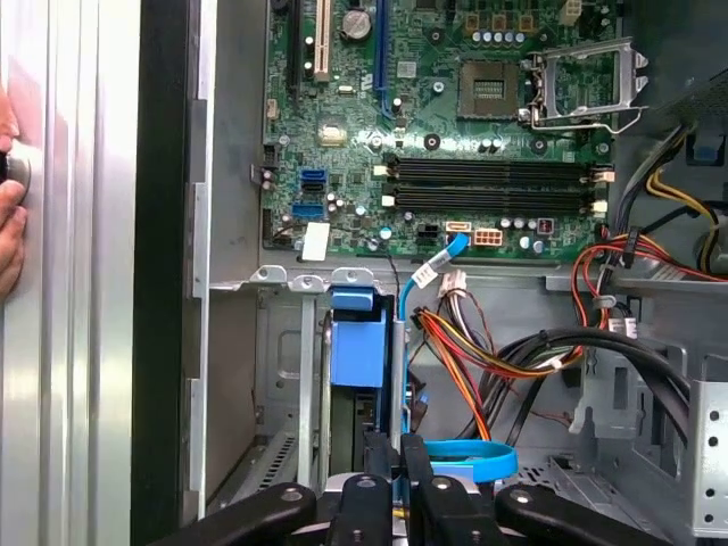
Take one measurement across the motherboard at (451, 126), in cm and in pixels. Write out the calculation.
Physical span ≈ 24.4 cm
Endpoints: (265, 121), (614, 132)
Apparent span = sqrt((614 - 265)^2 + (132 - 121)^2) = 349 px
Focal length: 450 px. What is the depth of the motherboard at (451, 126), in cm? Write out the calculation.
Distance from the camera = focal length * physical span / apparent span = 450 * 24.4 / 349 = 31.5 cm
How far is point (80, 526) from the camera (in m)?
0.355
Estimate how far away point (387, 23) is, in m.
0.312
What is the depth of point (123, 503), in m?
0.353
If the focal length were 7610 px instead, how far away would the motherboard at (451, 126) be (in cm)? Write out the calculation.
Distance from the camera = focal length * physical span / apparent span = 7610 * 24.4 / 349 = 532.0 cm
